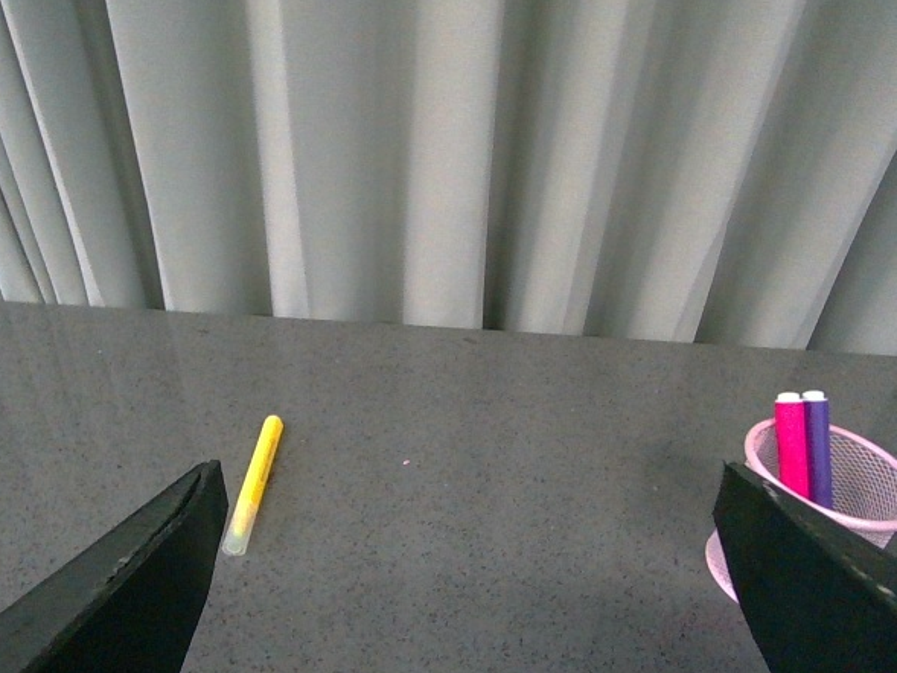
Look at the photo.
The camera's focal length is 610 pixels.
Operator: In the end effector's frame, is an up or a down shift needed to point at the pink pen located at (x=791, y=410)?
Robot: Move the gripper down.
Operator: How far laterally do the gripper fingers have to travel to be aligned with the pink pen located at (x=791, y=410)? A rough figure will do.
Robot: Something like 22 cm to the right.
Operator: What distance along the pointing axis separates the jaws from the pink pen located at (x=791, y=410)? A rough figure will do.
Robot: Around 22 cm forward.
